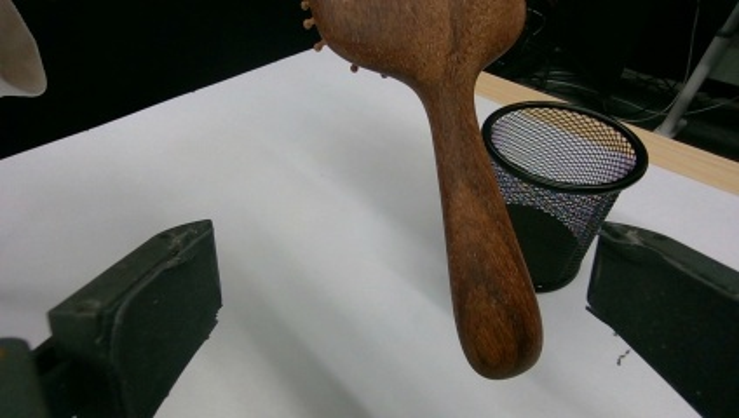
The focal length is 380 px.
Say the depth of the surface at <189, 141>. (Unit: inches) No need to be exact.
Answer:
The surface at <189, 141> sits about 16 inches away.
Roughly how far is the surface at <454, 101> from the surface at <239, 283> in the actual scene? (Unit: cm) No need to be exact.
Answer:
I get 21 centimetres.
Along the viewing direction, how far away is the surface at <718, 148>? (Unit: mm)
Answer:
The surface at <718, 148> sits about 1382 millimetres away.
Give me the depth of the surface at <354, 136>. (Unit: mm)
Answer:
It's 401 millimetres away.
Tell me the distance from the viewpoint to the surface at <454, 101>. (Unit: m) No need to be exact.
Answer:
Roughly 0.13 metres.
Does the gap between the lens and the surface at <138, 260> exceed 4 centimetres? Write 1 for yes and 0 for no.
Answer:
1
